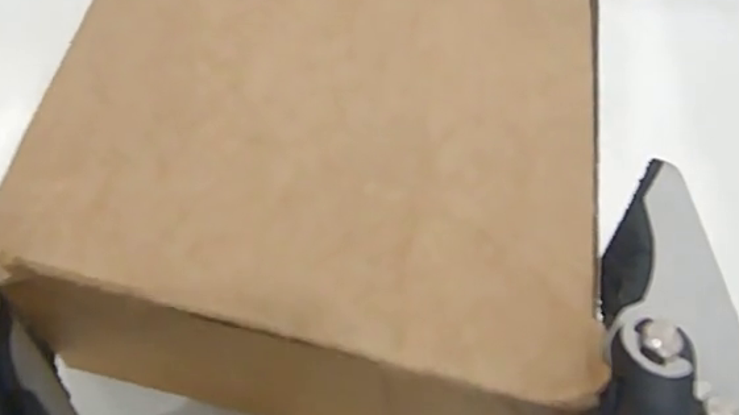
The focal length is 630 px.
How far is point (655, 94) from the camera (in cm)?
23.6
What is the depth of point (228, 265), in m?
0.078
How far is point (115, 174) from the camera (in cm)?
8.2
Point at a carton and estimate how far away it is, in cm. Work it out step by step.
Pixel: (319, 145)
Edge pixels: (54, 74), (597, 273)
Span in the image = sqrt((597 - 54)**2 + (273 - 74)**2) = 578 px
Real span ~ 8.3 cm
Depth = focal length * real span / span in the image = 630 * 8.3 / 578 = 9.0 cm
